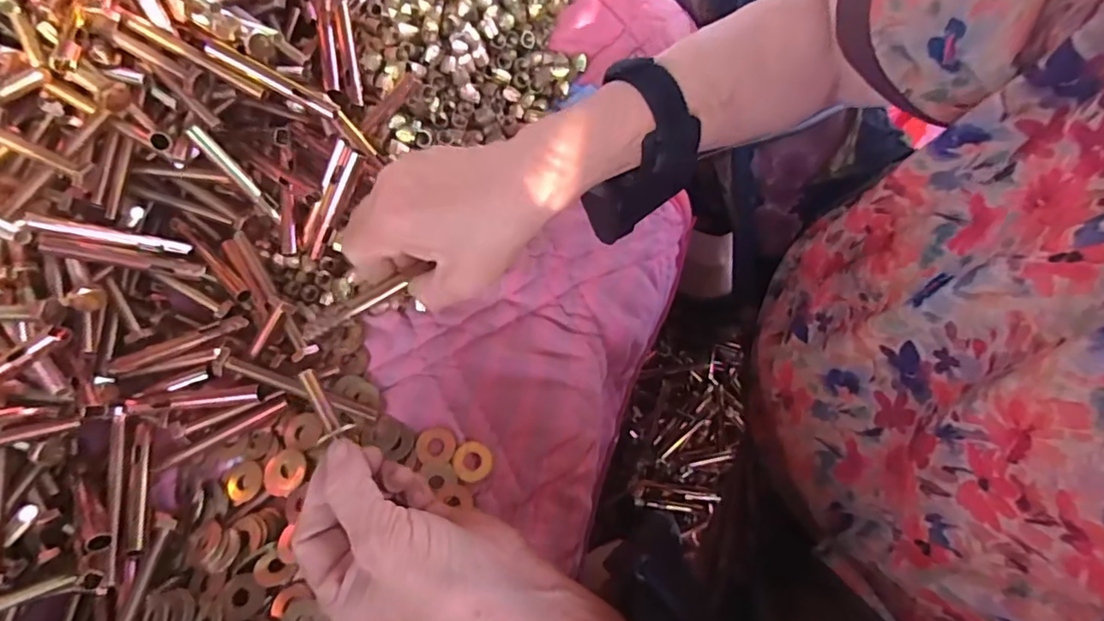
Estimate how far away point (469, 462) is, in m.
0.341
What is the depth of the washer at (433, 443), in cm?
34.8
